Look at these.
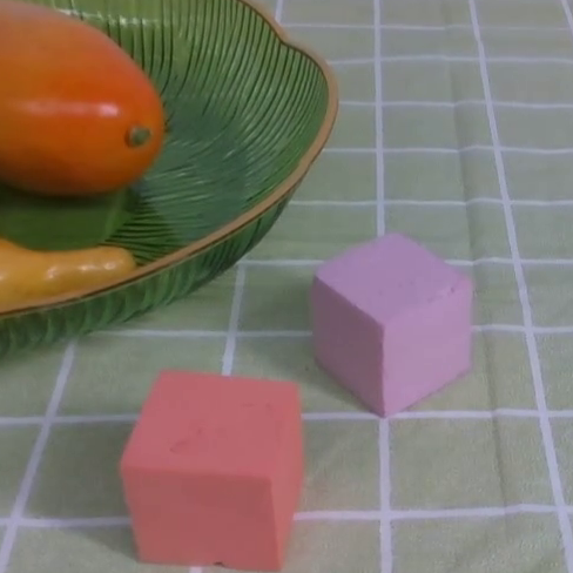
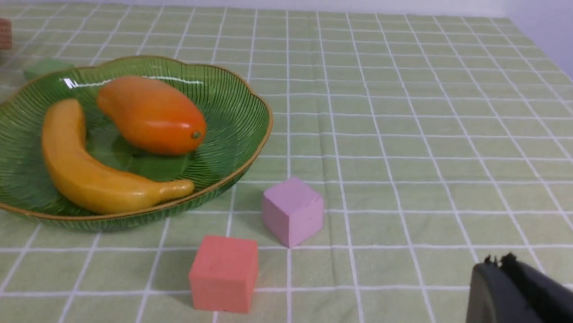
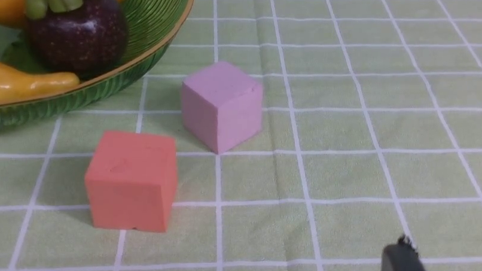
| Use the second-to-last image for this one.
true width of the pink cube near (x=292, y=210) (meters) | 0.051 |
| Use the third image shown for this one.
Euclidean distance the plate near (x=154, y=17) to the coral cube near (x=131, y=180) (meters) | 0.205 |
